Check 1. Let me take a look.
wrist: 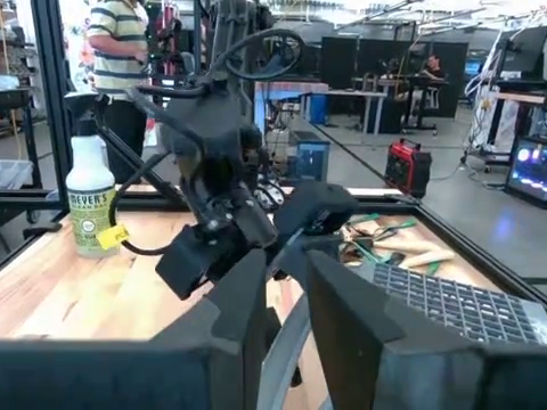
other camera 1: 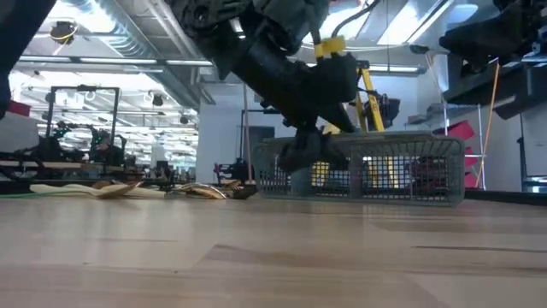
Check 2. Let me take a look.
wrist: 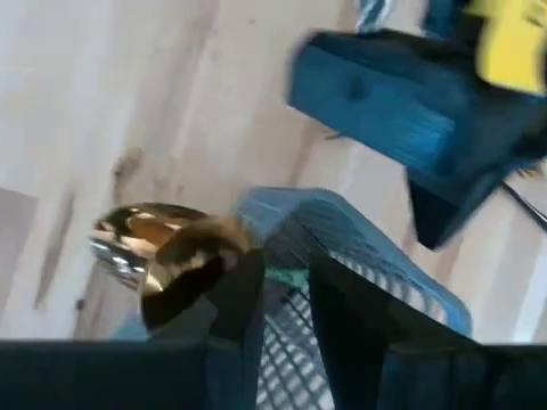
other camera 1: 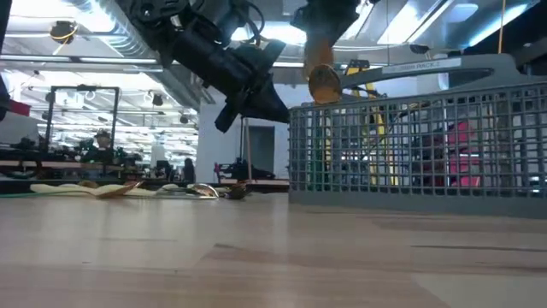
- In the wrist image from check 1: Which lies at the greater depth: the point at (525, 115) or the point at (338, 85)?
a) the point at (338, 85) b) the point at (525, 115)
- a)
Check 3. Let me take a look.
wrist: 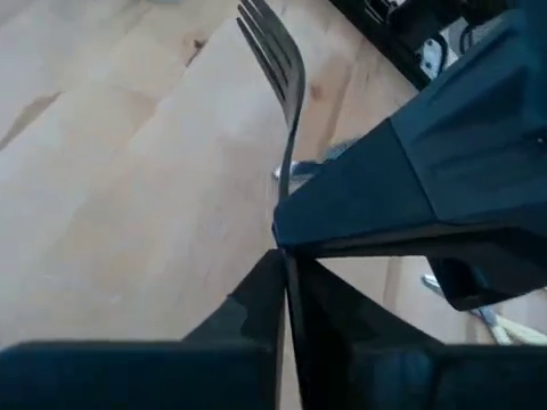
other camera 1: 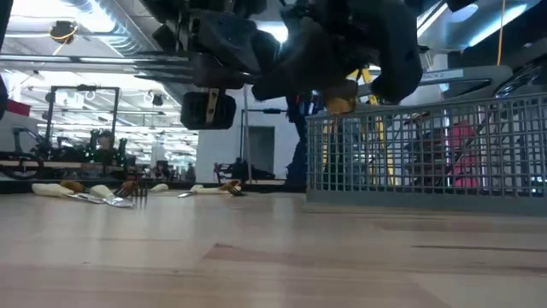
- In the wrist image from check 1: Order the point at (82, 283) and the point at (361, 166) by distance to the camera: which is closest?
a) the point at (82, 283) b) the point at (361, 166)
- a)
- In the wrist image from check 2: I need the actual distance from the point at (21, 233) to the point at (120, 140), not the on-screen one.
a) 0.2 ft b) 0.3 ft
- b)
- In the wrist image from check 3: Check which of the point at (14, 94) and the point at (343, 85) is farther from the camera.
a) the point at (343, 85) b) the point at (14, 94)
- a)
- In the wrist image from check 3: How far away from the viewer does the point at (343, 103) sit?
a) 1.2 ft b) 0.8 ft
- a)
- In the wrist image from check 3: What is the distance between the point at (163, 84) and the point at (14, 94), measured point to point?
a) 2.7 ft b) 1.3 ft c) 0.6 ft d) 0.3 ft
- d)
